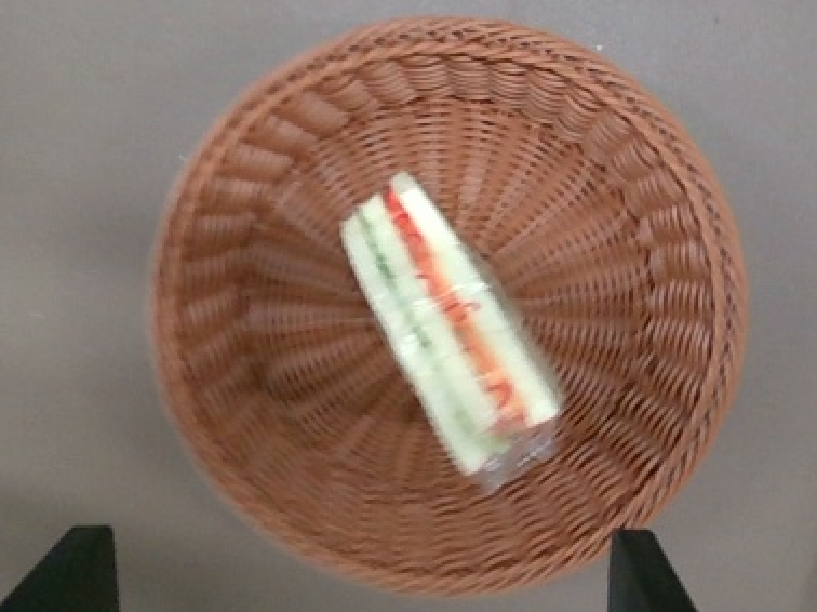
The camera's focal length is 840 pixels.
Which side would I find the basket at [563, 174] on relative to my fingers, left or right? right
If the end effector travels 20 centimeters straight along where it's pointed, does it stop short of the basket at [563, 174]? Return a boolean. true
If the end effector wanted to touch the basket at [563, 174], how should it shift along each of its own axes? 8.2 centimeters to the right; 5.7 centimeters up; 28.6 centimeters forward
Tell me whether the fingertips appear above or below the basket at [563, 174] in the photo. below
